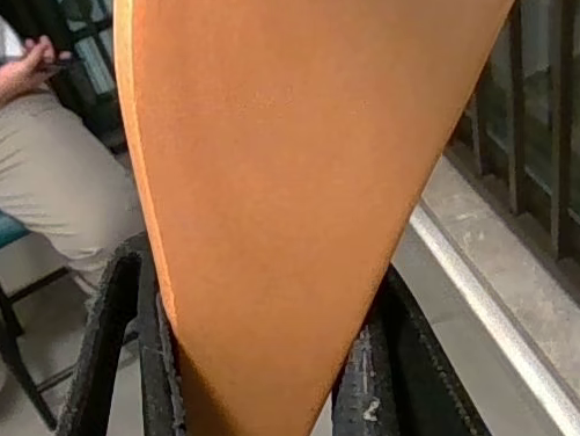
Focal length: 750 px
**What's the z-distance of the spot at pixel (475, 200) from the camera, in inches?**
59.3

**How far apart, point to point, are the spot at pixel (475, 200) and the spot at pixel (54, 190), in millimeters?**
792

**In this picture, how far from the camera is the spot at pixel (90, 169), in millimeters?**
1276

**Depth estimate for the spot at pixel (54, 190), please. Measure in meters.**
1.259

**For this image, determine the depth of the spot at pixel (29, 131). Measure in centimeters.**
128.2

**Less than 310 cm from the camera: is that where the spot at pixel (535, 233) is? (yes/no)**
yes

